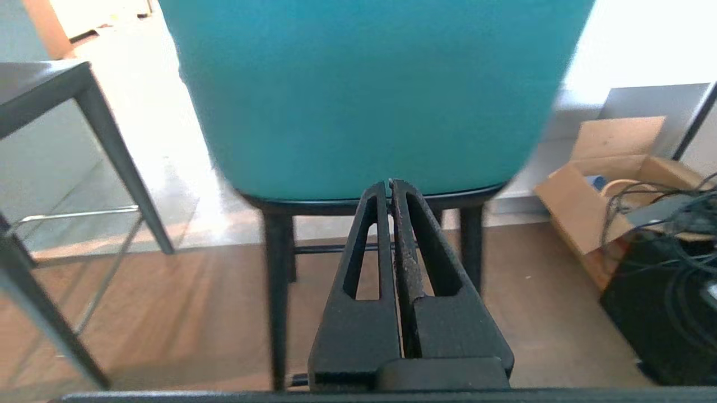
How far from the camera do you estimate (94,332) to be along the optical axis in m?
0.90

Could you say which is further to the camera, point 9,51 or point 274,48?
point 9,51

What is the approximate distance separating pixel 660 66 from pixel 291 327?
1251mm

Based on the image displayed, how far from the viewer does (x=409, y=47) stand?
273 mm

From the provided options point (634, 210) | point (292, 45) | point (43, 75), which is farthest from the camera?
point (634, 210)

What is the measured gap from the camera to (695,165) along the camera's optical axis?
1.03 m

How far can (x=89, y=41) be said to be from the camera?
3.26 metres

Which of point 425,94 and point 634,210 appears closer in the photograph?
point 425,94

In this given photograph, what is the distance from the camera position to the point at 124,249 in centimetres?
93.5

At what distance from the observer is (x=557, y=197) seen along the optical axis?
103.5cm

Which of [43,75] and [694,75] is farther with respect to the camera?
[694,75]

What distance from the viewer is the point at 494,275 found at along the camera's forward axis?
3.364ft

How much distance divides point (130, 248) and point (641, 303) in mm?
1399

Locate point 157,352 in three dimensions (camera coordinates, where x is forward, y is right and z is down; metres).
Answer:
(0.860, -0.493, 0.360)

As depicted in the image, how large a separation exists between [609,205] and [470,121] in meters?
0.76

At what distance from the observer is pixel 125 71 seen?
2563 millimetres

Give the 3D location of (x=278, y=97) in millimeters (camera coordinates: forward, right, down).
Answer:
(301, -70, -89)

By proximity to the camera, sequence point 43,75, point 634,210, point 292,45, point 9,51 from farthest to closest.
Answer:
point 9,51 > point 634,210 > point 43,75 > point 292,45

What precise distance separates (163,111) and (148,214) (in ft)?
4.06

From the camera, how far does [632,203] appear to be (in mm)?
978

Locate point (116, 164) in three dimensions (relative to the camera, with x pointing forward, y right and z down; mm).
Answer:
(888, -611, -96)

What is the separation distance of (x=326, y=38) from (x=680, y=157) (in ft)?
4.21

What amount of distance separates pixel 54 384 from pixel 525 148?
3.466 feet
